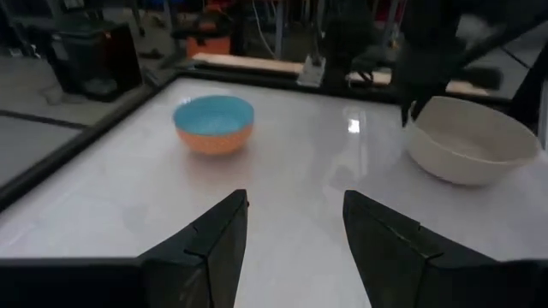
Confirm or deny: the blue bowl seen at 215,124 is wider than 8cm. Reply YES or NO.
YES
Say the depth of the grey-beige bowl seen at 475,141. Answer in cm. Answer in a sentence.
Measured from the camera, the grey-beige bowl seen at 475,141 is 46.2cm away.
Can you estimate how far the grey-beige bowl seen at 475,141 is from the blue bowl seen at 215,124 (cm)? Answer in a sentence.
The distance separating the blue bowl seen at 215,124 and the grey-beige bowl seen at 475,141 is roughly 44.0cm.
